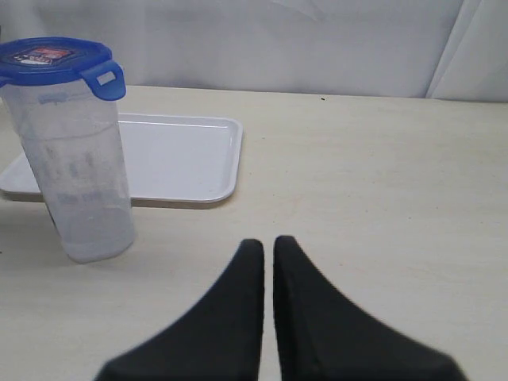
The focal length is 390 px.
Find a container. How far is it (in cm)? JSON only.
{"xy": [80, 175], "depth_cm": 31.2}
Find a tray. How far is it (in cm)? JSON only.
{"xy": [178, 158], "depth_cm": 52.1}
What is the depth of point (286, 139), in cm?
58.7
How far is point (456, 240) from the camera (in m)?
0.417
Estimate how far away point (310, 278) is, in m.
0.089
